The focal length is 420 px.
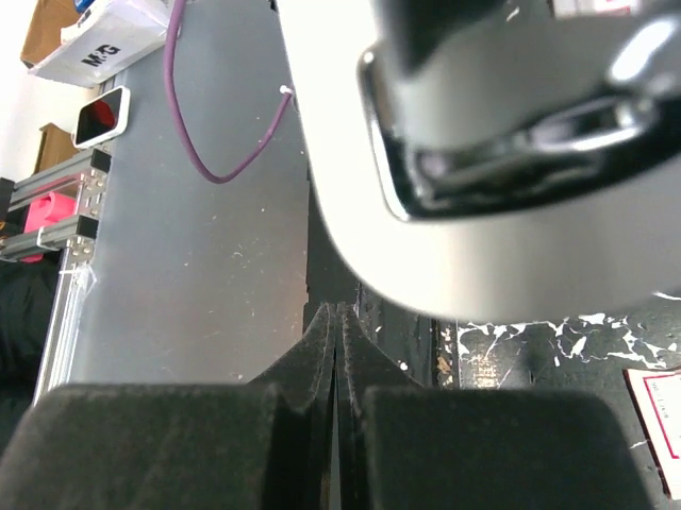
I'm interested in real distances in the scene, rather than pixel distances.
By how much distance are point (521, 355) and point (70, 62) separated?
2.458ft

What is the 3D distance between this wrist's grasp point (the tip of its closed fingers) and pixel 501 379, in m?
0.185

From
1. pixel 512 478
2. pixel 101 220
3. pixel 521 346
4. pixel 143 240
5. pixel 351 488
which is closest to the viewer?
pixel 512 478

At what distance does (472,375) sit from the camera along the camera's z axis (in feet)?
0.963

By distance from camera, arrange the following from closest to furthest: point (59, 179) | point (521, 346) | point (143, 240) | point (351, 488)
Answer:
point (351, 488), point (521, 346), point (143, 240), point (59, 179)

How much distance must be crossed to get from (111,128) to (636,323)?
2.333 ft

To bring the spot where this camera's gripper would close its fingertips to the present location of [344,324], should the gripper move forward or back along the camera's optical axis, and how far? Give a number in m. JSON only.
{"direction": "back", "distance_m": 0.027}

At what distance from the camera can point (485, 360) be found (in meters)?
0.292

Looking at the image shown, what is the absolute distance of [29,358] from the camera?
26.71 inches

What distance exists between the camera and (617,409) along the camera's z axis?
0.246 metres

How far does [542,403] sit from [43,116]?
2.452m

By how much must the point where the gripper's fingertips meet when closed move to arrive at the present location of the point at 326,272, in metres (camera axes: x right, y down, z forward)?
(-0.012, -0.008, 0.231)

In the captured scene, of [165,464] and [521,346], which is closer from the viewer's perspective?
[165,464]

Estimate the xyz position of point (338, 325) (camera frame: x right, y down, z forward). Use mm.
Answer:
(-1, 19, 121)

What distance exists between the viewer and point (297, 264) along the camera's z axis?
0.400 m

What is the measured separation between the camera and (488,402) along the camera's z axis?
33 mm

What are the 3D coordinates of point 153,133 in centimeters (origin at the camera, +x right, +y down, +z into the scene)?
(-27.0, -18.2, 59.7)

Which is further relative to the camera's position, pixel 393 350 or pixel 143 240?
pixel 143 240

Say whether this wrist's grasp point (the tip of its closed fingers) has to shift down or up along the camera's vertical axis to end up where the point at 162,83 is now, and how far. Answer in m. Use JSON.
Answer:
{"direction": "up", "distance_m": 0.283}

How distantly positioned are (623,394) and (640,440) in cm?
2.5

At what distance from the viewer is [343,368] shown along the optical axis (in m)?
0.089

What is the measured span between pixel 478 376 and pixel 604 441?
28.0cm

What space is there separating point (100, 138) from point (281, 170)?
400 mm

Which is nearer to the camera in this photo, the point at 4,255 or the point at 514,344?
the point at 514,344

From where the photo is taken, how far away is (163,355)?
469 millimetres

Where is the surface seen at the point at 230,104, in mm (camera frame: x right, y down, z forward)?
(-138, -193, 519)

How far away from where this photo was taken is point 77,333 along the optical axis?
22.63 inches
